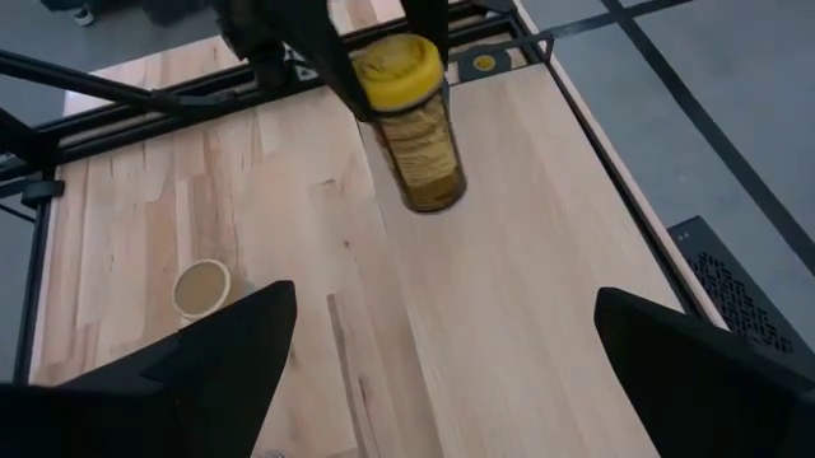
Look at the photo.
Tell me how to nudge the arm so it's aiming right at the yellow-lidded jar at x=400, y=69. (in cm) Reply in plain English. Needs 1.5 cm left and 6.0 cm up to point at the yellow-lidded jar.
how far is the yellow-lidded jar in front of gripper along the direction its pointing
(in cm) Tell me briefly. 12.9 cm along the approach axis.
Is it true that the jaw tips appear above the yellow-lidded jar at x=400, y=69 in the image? No.
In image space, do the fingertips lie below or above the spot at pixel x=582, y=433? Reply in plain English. In the image, the fingertips are above the spot at pixel x=582, y=433.
